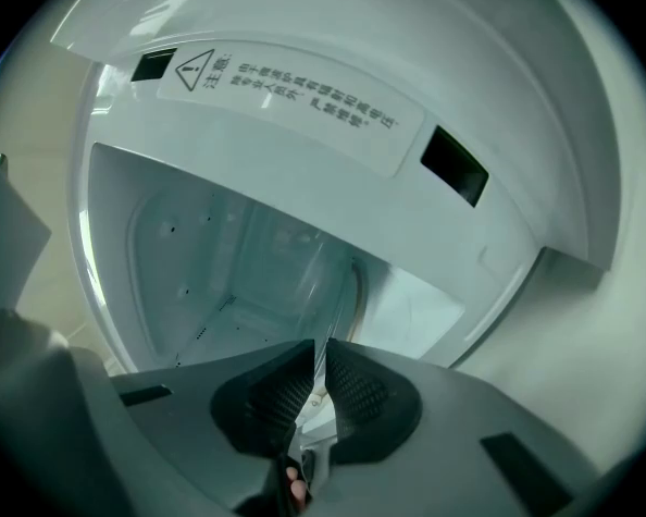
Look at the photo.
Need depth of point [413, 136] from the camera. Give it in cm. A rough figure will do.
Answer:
It's 3 cm away.
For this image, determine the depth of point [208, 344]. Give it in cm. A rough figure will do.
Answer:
23 cm from the camera.
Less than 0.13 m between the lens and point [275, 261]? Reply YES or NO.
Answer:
NO
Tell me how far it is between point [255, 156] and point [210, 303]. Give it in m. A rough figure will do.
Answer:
0.32 m or so.
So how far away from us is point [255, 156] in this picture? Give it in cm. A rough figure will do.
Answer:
Roughly 3 cm.
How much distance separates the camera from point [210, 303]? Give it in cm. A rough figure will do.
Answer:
The camera is 27 cm from point [210, 303].
